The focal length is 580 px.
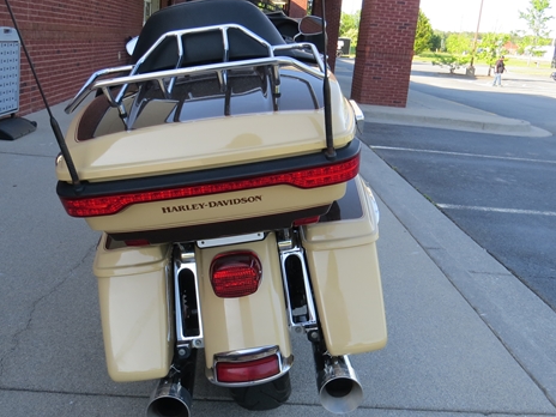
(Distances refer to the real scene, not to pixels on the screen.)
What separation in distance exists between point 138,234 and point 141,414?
3.13ft

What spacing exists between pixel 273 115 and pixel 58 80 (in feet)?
27.4

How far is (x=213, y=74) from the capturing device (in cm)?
277

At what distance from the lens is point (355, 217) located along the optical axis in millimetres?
2396

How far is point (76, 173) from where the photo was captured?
1912mm

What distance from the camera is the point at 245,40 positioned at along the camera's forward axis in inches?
110

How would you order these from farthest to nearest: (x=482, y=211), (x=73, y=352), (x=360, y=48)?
(x=360, y=48) → (x=482, y=211) → (x=73, y=352)

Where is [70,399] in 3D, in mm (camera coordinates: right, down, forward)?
(-930, 854, 2584)

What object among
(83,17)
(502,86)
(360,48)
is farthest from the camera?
(502,86)

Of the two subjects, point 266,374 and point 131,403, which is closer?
point 266,374

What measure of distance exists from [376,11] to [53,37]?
22.3ft

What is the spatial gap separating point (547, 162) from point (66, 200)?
8.84 metres

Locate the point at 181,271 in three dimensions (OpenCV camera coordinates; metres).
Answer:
(-0.39, 0.25, 2.31)

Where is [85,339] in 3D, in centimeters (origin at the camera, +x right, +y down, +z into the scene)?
(-102, 69, 304)

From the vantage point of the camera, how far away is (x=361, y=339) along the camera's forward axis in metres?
2.32

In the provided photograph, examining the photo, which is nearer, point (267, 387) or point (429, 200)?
point (267, 387)

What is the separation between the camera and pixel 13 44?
6.85m

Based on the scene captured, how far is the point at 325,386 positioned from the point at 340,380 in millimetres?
66

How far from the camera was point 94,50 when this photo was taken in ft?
37.6

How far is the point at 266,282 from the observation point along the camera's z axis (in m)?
2.25

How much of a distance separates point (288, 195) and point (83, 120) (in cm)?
97

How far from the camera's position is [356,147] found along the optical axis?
6.88ft
